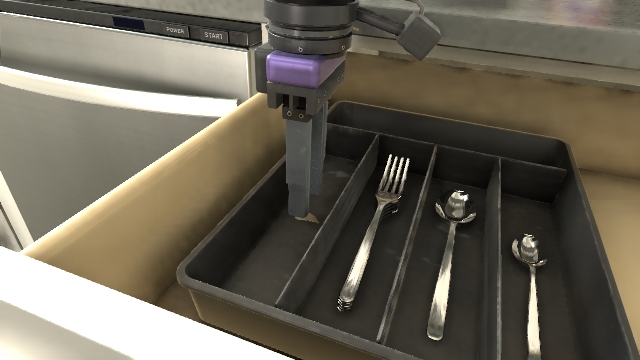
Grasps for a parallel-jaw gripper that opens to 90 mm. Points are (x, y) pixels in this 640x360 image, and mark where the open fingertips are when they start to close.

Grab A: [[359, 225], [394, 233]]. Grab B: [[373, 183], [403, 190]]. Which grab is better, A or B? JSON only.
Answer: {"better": "A", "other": "off_balance"}

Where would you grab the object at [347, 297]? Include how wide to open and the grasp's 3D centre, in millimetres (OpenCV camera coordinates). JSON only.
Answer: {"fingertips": [[360, 228], [389, 235]], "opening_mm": 29, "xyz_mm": [52, 49, 376]}

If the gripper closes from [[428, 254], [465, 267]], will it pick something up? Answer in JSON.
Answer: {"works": true}

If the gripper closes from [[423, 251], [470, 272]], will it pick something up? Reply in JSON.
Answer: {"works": false, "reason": "blocked"}

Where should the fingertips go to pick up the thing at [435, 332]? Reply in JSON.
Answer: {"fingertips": [[425, 269], [463, 279]]}

